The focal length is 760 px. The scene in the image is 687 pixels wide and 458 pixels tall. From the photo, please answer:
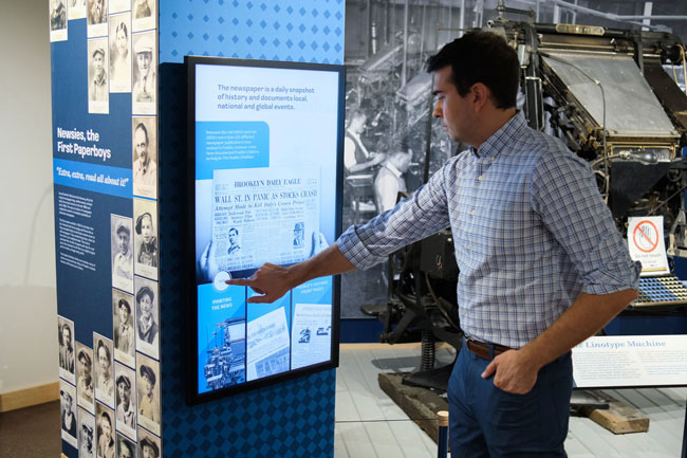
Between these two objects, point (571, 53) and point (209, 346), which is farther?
point (571, 53)

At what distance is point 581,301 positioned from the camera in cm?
198

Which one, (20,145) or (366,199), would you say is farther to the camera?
(366,199)

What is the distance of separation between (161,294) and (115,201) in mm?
484

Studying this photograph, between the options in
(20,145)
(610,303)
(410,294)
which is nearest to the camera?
(610,303)

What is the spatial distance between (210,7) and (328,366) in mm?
1571

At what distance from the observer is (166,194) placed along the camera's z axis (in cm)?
279

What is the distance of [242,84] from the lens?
282 cm

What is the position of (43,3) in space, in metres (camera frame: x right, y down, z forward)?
(-1.78, -1.34, 4.52)

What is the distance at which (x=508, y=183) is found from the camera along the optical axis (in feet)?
7.01

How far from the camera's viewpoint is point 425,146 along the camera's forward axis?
606 cm

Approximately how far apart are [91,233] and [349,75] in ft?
9.93

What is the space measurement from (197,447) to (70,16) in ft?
6.12

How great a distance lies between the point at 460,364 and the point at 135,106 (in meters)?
1.51

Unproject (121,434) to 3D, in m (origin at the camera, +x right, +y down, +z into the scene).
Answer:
(-0.95, 0.87, 3.23)

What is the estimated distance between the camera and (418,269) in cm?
504

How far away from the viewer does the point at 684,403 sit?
5168 millimetres

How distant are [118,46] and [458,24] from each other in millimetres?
3632

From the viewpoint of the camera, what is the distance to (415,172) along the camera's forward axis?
6.05 m

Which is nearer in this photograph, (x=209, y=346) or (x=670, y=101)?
(x=209, y=346)

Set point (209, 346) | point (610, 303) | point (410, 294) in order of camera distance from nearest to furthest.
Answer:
point (610, 303) < point (209, 346) < point (410, 294)

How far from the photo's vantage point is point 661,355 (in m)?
4.58

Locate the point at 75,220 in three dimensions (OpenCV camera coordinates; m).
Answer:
(-1.20, -0.04, 3.41)
